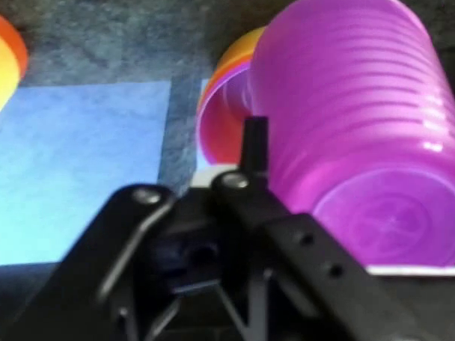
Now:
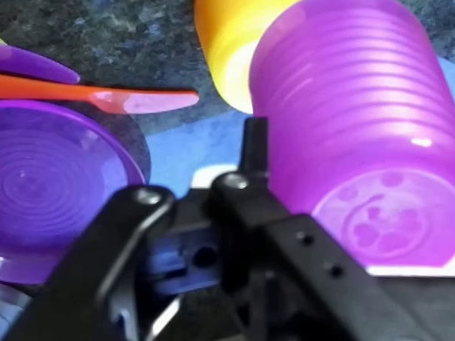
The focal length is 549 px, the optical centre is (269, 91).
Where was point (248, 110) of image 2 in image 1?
out of view
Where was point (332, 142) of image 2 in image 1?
moved
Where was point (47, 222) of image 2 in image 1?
out of view
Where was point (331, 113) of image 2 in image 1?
moved
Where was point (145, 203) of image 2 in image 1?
on the gripper
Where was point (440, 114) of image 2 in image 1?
moved
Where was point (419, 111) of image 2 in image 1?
moved
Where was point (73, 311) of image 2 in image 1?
on the gripper
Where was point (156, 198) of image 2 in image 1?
on the gripper
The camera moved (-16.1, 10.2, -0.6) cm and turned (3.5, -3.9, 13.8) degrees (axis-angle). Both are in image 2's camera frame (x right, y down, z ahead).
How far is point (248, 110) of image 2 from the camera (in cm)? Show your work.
Same point in image 1: out of view, so can't triangulate
Depth by eye ≈ 31.6 cm
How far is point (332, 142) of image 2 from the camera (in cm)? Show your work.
Same point in image 1: it moved, so can't triangulate
Depth by eye ≈ 14.7 cm
